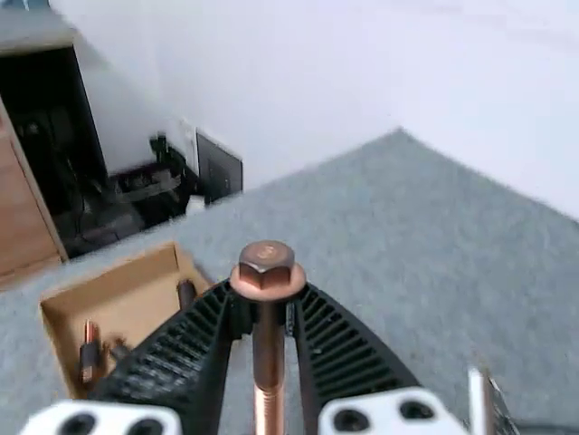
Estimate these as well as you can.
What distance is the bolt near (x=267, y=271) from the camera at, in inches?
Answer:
~4.6 in
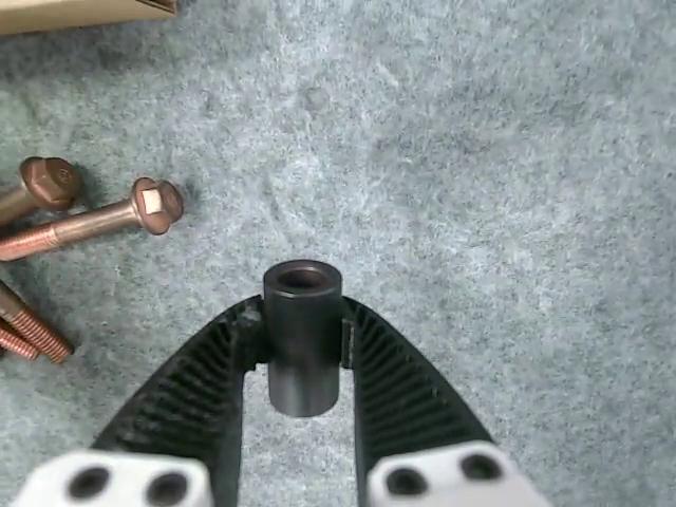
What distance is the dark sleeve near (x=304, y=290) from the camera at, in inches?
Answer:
~4.6 in
